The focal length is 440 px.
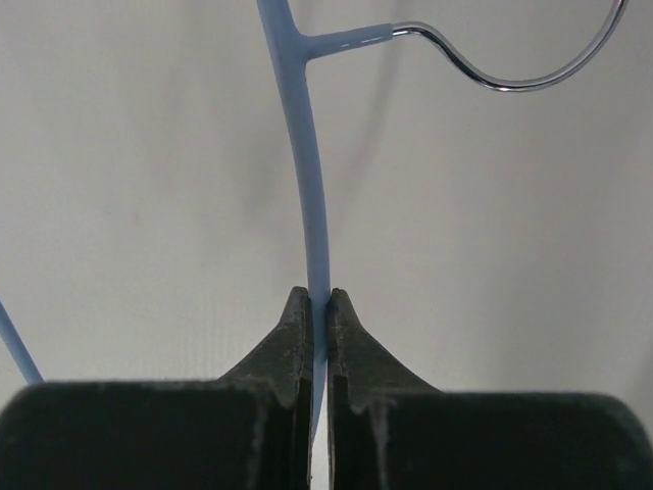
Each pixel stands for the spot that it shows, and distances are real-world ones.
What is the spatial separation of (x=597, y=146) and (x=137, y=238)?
249 millimetres

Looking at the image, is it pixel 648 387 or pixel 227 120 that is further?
pixel 648 387

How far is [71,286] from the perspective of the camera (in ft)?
0.884

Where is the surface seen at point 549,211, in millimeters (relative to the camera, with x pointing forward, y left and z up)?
(228, -116, 17)

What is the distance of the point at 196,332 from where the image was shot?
0.275 metres

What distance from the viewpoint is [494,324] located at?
0.256 m

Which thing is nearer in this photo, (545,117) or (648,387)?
(545,117)

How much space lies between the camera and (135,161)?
236 mm

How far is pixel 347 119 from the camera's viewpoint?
0.219m

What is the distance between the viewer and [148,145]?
0.761 ft

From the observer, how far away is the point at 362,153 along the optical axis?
0.736ft

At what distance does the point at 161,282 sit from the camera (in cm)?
26.3

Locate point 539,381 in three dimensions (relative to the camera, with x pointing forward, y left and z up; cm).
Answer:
(26.8, -13.0, -8.4)

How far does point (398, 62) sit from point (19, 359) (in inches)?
12.02

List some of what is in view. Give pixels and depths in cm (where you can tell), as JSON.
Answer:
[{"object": "curved metal hook", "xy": [503, 84], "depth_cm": 20.7}, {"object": "slim light-blue plastic hanger", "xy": [317, 204]}]

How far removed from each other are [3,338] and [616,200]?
1.243 feet

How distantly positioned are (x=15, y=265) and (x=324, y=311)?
0.241 meters

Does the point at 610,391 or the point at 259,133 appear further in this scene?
the point at 610,391
